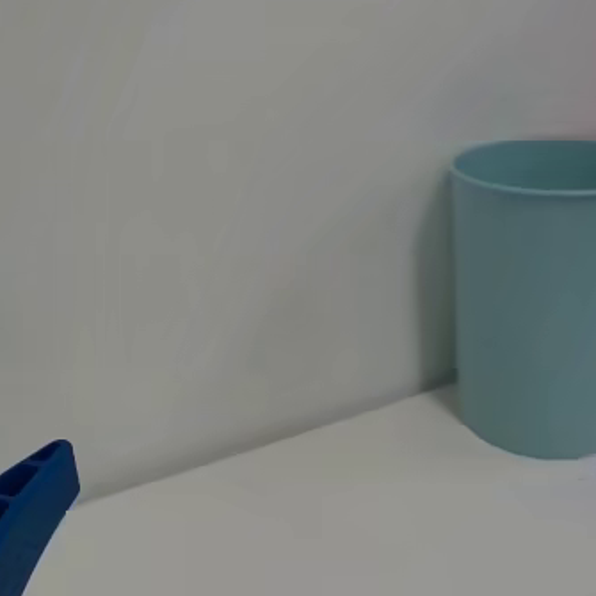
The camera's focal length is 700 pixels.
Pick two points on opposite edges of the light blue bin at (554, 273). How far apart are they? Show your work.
Real span: about 26.3 cm
Opposite edges: (562, 139), (562, 458)
Apparent span = 458 - 139 = 319 px
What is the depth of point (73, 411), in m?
0.52
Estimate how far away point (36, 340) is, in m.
0.49
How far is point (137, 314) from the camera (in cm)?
51.4
